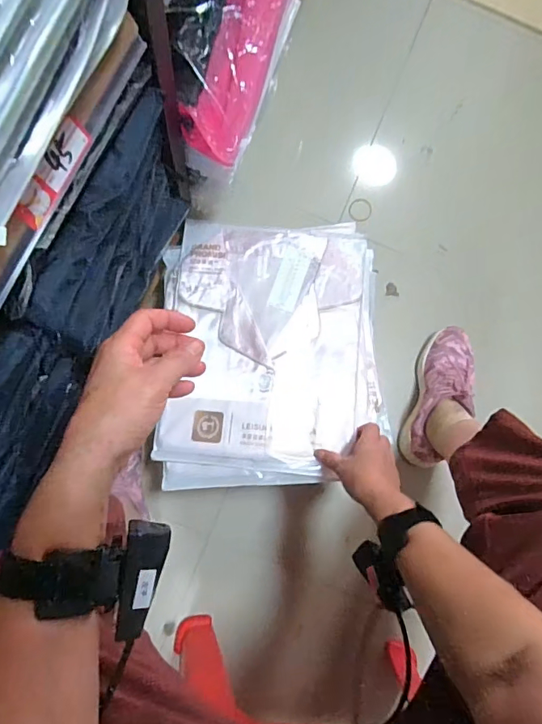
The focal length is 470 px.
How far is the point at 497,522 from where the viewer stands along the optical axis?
0.43m

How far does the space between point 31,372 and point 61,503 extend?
0.23m

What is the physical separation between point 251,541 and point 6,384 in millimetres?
508

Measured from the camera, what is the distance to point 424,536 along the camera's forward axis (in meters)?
0.43

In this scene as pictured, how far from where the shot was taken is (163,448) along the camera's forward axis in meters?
0.63

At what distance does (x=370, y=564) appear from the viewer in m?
0.49

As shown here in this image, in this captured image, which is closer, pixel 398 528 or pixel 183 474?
pixel 398 528

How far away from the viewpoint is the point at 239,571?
78.9 centimetres

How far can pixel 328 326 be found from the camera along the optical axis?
0.66 metres

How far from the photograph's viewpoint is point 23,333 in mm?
430

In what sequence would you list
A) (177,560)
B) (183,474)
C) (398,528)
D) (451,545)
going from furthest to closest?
(177,560), (183,474), (398,528), (451,545)

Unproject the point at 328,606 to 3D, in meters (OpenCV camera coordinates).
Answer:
(0.095, 0.409, 0.783)

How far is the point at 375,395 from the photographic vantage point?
68.4 cm

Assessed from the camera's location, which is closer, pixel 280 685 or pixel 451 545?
pixel 451 545

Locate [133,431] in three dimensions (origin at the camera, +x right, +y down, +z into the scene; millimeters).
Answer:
(-89, 45, 304)

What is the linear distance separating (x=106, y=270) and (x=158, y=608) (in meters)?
0.55

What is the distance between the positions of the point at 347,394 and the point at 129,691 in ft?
1.35

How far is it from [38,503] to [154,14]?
1.295 feet

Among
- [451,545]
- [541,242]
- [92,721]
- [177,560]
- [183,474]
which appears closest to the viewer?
[92,721]

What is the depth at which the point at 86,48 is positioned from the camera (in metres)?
0.32

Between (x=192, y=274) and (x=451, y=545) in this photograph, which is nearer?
(x=451, y=545)

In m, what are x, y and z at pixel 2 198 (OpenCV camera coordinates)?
(-0.172, -0.105, 0.300)

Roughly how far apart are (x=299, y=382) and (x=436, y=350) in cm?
31.8
